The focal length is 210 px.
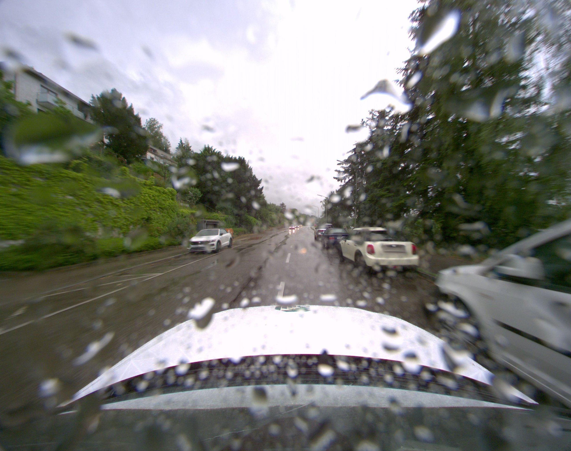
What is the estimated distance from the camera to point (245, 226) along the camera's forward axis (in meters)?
36.2

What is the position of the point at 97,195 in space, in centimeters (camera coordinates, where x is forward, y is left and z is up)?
(1134, 1017, 148)

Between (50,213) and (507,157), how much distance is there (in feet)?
58.5

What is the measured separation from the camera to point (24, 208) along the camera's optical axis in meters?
8.28

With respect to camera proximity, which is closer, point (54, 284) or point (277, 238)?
point (54, 284)

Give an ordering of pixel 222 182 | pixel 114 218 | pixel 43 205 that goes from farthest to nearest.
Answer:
pixel 222 182, pixel 114 218, pixel 43 205

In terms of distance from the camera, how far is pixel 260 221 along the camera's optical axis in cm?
4147

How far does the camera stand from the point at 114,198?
1242 cm

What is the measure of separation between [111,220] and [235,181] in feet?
82.4

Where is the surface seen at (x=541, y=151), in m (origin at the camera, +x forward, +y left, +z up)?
(6.05, -7.13, 2.04)

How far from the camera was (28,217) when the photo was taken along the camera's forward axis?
8356 mm

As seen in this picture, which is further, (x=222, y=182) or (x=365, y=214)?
(x=222, y=182)

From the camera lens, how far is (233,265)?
8.30 m

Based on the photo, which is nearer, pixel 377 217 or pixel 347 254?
pixel 347 254

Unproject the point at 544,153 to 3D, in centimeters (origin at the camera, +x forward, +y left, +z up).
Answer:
(577, -689, 189)

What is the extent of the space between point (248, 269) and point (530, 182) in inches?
328

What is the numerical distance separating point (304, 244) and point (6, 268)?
13929mm

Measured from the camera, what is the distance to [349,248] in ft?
25.0

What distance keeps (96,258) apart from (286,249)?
30.0 ft

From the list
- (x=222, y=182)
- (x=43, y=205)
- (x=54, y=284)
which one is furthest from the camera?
(x=222, y=182)

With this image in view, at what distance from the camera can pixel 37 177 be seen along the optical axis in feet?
28.9

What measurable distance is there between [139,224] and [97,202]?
2.97 m

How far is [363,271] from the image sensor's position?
631cm
